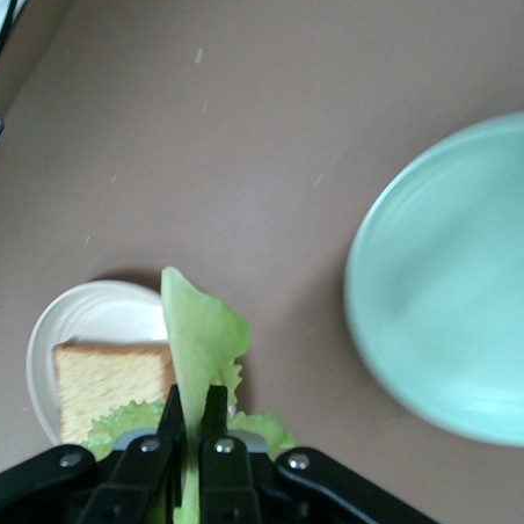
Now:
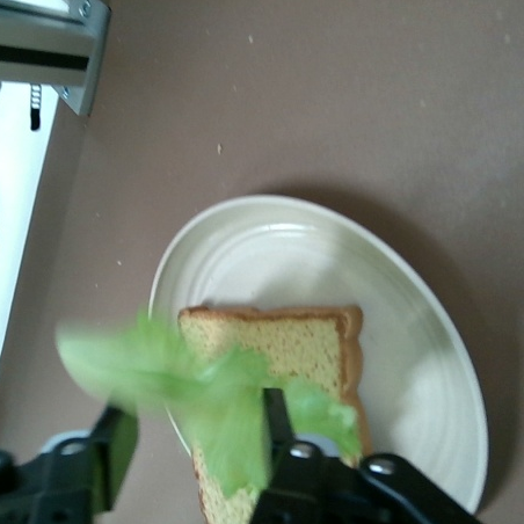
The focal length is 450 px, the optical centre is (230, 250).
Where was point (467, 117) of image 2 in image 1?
[230, 253]
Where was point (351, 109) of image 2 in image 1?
[173, 236]
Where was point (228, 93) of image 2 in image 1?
[96, 206]
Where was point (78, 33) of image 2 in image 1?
out of view
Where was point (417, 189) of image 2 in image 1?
[206, 285]
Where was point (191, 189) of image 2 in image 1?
[64, 261]
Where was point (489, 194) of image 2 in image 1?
[238, 292]
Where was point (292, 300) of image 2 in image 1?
[134, 341]
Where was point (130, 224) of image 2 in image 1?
[8, 277]
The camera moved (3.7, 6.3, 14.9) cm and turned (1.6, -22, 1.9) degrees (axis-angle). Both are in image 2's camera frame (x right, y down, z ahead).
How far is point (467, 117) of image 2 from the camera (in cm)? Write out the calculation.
Same point in image 1: (230, 253)
Lens distortion: small
Corrected for the turn = (230, 253) rotated by (-1.6, 22, -1.9) degrees = (412, 263)
Shift in y = 263 - 117 = 146 px
Pixels from centre = 263 - 250 = 13 px
Depth = (focal length · move down - pixels from centre · move ahead) / shift = (450 · 6.3 - 13 · 14.9) / 146 = (2835 - 193.7) / 146 = 2641.3 / 146 = 18.1 cm
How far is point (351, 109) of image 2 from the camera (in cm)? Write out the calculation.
Same point in image 1: (173, 236)
Lens distortion: small
Corrected for the turn = (173, 236) rotated by (-1.6, 22, -1.9) degrees = (348, 248)
Shift in y = 248 - 109 = 139 px
Pixels from centre = 248 - 250 = -2 px
Depth = (focal length · move down - pixels from centre · move ahead) / shift = (450 · 6.3 - (-2) · 14.9) / 139 = (2835 - (-29.8)) / 139 = 2864.8 / 139 = 20.6 cm
